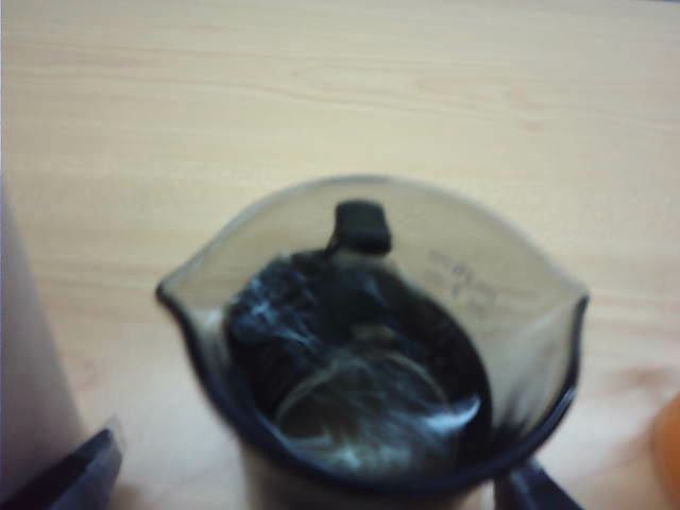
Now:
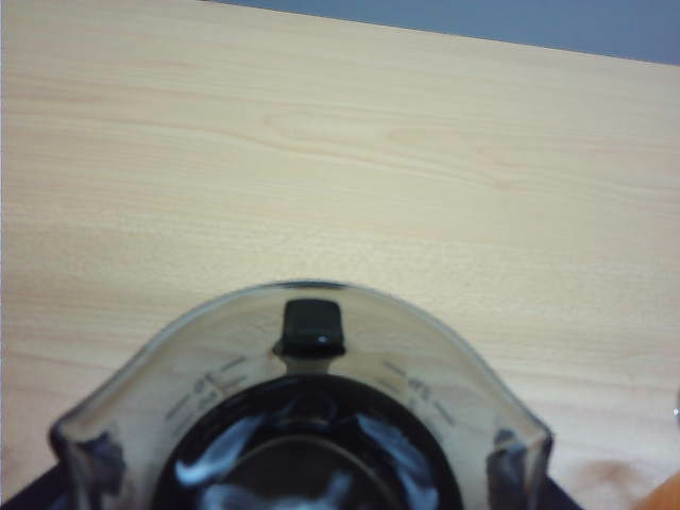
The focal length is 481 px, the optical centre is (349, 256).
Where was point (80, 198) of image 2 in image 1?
[130, 150]
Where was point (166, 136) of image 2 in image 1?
[202, 92]
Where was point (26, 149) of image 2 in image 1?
[75, 109]
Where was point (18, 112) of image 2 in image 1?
[63, 76]
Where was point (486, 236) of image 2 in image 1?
[516, 173]
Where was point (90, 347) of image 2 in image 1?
[155, 277]
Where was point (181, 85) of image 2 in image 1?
[212, 45]
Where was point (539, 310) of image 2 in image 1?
[571, 238]
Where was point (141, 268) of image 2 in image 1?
[193, 209]
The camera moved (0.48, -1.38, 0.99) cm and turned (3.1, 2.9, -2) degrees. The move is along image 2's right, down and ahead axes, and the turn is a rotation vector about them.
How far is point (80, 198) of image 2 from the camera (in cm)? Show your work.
Match in image 1: (130, 150)
Lens distortion: small
Corrected for the turn = (130, 150) rotated by (-3.1, -2.9, 2) degrees = (106, 167)
Parallax in y = 167 - 198 = -31 px
Pixels from centre = 167 - 256 = -89 px
Depth = (focal length * move down - pixels from centre * move ahead) / parallax = (481 * (-1.38) - (-89) * 0.99) / (-31) = (-663.78 - (-88.11)) / (-31) = -575.67 / (-31) = 18.6 cm
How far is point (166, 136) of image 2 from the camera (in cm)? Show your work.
Match in image 1: (202, 92)
Lens distortion: small
Corrected for the turn = (202, 92) rotated by (-3.1, -2.9, 2) degrees = (183, 113)
Parallax in y = 113 - 136 = -23 px
Pixels from centre = 113 - 256 = -143 px
Depth = (focal length * move down - pixels from centre * move ahead) / parallax = (481 * (-1.38) - (-143) * 0.99) / (-23) = (-663.78 - (-141.57)) / (-23) = -522.21 / (-23) = 22.7 cm
